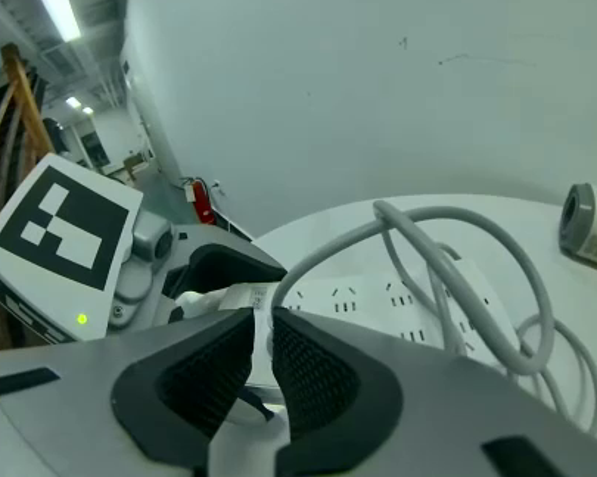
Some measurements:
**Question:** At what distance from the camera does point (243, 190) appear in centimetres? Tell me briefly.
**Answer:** Maybe 101.7 centimetres.

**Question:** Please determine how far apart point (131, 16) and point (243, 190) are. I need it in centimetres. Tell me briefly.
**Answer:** My estimate is 184.1 centimetres.

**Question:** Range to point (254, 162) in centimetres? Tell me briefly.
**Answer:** 80.6 centimetres or so.

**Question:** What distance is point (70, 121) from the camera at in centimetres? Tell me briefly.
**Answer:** 227.0 centimetres from the camera.

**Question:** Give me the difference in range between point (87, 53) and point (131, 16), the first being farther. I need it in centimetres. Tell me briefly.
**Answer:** By about 45.6 centimetres.

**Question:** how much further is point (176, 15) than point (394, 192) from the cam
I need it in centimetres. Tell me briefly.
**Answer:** Something like 13.8 centimetres.

